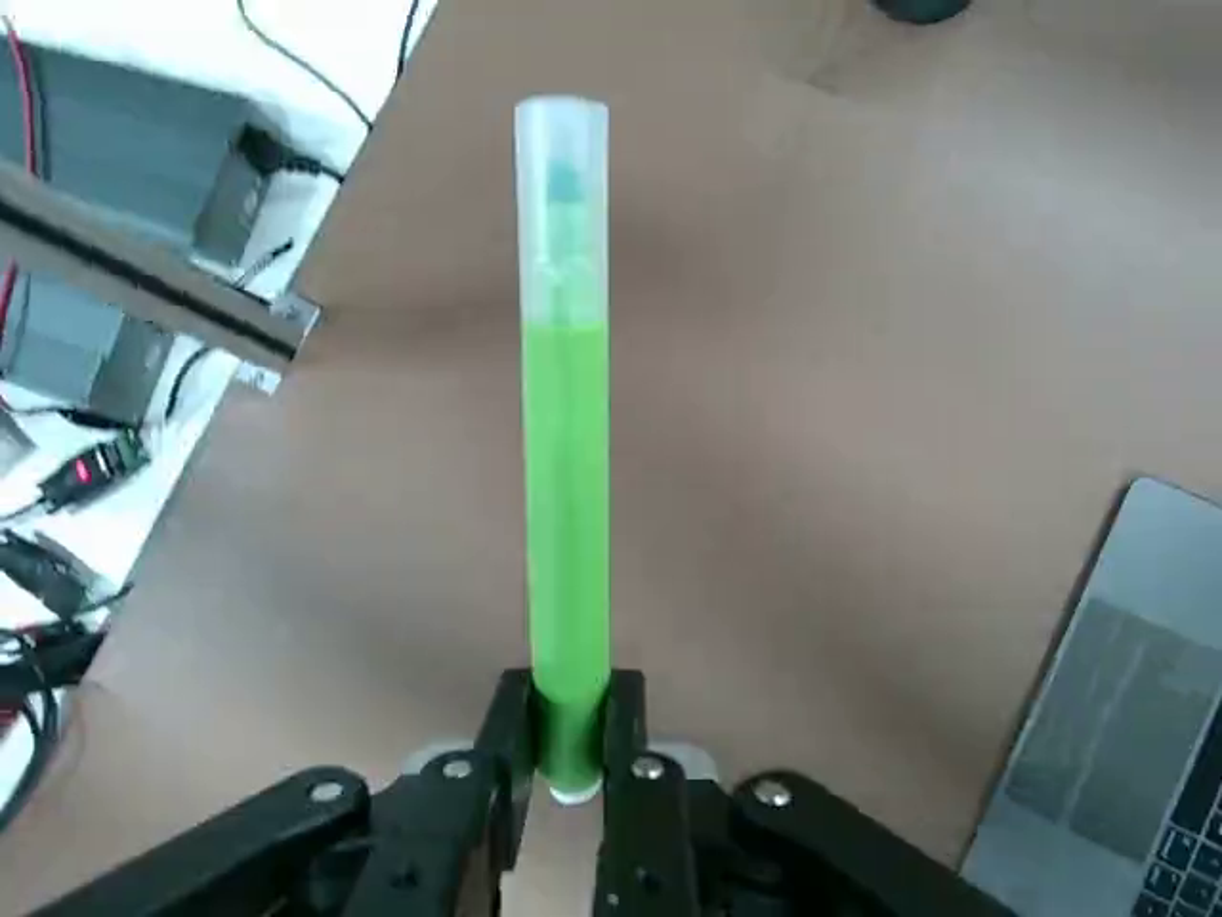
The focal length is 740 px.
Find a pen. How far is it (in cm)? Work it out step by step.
Location: (568, 423)
Opposite edges: (561, 96), (565, 801)
Size in the image = sqrt((565 - 561)^2 + (801 - 96)^2) = 705 px
Physical size ≈ 12.7 cm
Depth = focal length * physical size / size in the image = 740 * 12.7 / 705 = 13.3 cm
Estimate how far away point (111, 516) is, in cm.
58.2
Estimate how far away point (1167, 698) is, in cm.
45.2
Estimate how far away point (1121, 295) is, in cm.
48.7
